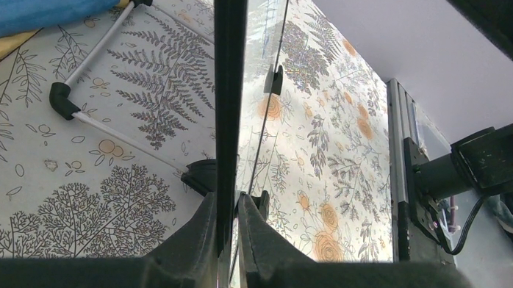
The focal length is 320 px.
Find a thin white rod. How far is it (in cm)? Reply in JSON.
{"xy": [78, 115], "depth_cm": 20.3}
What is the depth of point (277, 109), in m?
0.361
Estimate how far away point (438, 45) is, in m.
0.654
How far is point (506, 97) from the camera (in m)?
0.681
